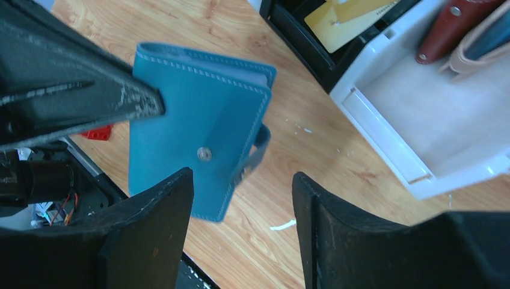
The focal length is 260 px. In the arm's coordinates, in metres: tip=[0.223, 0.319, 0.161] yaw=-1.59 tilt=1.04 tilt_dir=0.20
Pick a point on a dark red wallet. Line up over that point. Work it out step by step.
Dark red wallet: pixel (462, 14)
Spot straight below the gripper: (251, 174)
Error right in the picture ~ 0.130 m
Error up in the picture ~ 0.100 m
Picture right, in the arm's axes = (cos(yaw), sin(yaw)) = (cos(-1.59), sin(-1.59)) = (-0.019, -1.000)
Picture up, in the arm's axes = (-sin(yaw), cos(yaw)) = (1.000, -0.019)
Move = error right * picture right + error up * picture up = 0.130 * (-0.019, -1.000) + 0.100 * (1.000, -0.019) = (0.098, -0.132) m
Goal = tip + move = (0.223, 0.319) + (0.098, -0.132) = (0.321, 0.187) m
Distance to move = sqrt(0.098**2 + (-0.132)**2) = 0.164 m
Lined up to begin with (within 0.02 m)? 0.164 >= 0.02, so no
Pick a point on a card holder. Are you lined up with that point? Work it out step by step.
Card holder: pixel (215, 87)
Spot straight below the gripper: (251, 174)
Error right in the picture ~ -0.006 m
Error up in the picture ~ 0.046 m
Picture right, in the arm's axes = (cos(yaw), sin(yaw)) = (cos(-1.59), sin(-1.59)) = (-0.019, -1.000)
Picture up, in the arm's axes = (-sin(yaw), cos(yaw)) = (1.000, -0.019)
Move = error right * picture right + error up * picture up = -0.006 * (-0.019, -1.000) + 0.046 * (1.000, -0.019) = (0.046, 0.005) m
Goal = tip + move = (0.223, 0.319) + (0.046, 0.005) = (0.269, 0.324) m
Distance to move = sqrt(0.046**2 + 0.005**2) = 0.046 m
Lined up (within 0.02 m)? 0.046 >= 0.02, so no
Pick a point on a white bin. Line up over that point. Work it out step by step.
White bin: pixel (430, 120)
Spot straight below the gripper: (251, 174)
Error right in the picture ~ 0.131 m
Error up in the picture ~ 0.049 m
Picture right, in the arm's axes = (cos(yaw), sin(yaw)) = (cos(-1.59), sin(-1.59)) = (-0.019, -1.000)
Picture up, in the arm's axes = (-sin(yaw), cos(yaw)) = (1.000, -0.019)
Move = error right * picture right + error up * picture up = 0.131 * (-0.019, -1.000) + 0.049 * (1.000, -0.019) = (0.047, -0.132) m
Goal = tip + move = (0.223, 0.319) + (0.047, -0.132) = (0.270, 0.187) m
Distance to move = sqrt(0.047**2 + (-0.132)**2) = 0.140 m
Lined up to begin with (within 0.02 m)? 0.140 >= 0.02, so no
